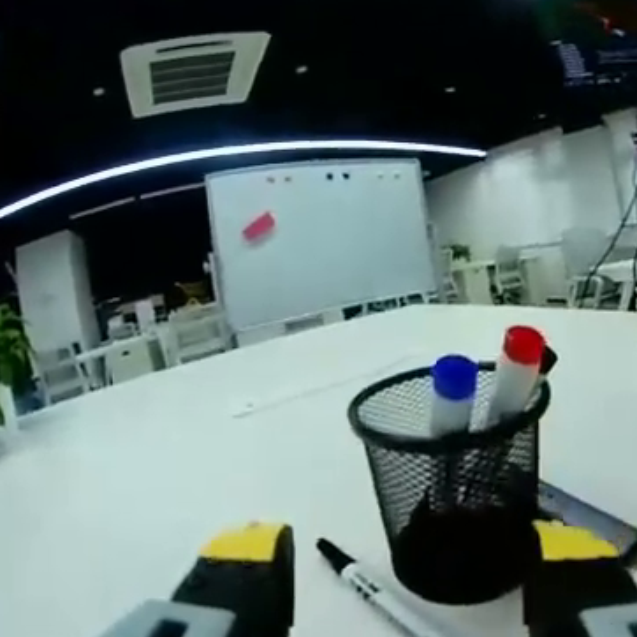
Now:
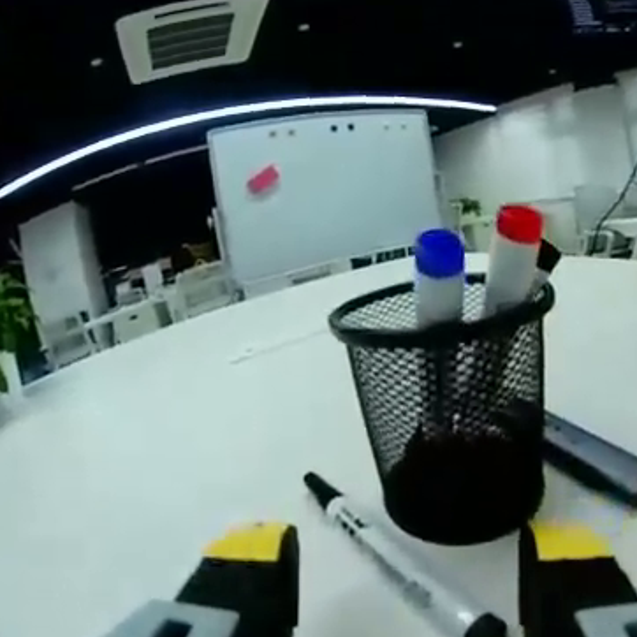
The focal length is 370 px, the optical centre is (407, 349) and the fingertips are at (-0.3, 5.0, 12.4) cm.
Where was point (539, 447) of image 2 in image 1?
[534, 513]
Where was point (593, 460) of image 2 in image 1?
[582, 524]
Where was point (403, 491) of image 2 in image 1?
[412, 556]
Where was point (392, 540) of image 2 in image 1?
[404, 603]
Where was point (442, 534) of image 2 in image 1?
[449, 594]
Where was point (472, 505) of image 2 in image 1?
[475, 568]
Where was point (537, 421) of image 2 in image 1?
[532, 489]
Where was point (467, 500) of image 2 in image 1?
[471, 566]
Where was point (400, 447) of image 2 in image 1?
[408, 514]
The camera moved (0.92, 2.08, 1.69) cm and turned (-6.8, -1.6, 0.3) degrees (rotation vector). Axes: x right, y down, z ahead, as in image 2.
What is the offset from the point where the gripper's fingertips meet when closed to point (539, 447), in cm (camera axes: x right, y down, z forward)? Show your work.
Same point in image 1: (534, 513)
Lens distortion: too large to triangulate
Estimated depth ~ 14.5 cm
Right of the camera ~ 5.5 cm
Down from the camera ~ 4.2 cm
From the fingertips = (right, down, depth) - fingertips = (5.5, 4.2, 14.5) - (-0.3, 5.0, 12.4) = (5.8, -0.8, 2.1) cm
Between the fingers? no
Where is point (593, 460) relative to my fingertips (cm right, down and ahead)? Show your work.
Same point in image 1: (582, 524)
Lens distortion: too large to triangulate
Estimated depth ~ 15.5 cm
Right of the camera ~ 8.9 cm
Down from the camera ~ 5.3 cm
From the fingertips = (right, down, depth) - fingertips = (8.9, 5.3, 15.5) - (-0.3, 5.0, 12.4) = (9.2, 0.3, 3.1) cm
Between the fingers? no
